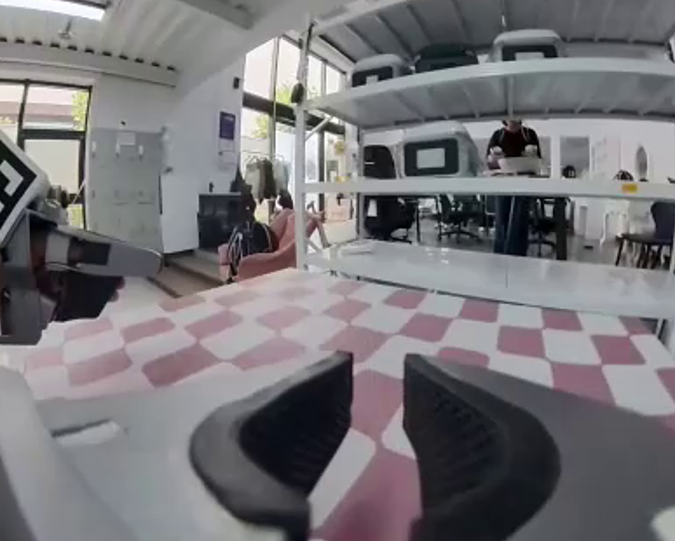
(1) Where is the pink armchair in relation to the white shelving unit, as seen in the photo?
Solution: To the left of it.
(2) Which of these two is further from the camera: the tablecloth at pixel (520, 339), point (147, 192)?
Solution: point (147, 192)
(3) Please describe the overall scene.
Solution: Two black gripper fingers extend over a surface with a pink and white checked pattern, and part of another device with a black and white marker is visible at the left. Behind the surface stands a white shelving unit holding several containers. The surrounding room is bright, with tall windows, a pink armchair, office chairs and a person standing in the background.
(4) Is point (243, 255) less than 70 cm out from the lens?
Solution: no
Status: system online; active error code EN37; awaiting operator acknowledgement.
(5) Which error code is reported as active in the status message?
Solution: The active error code is EN37.
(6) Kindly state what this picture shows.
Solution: The picture shows a black gripper above a pink and white checked surface in front of white shelves, in a bright indoor workspace with a person in the background.
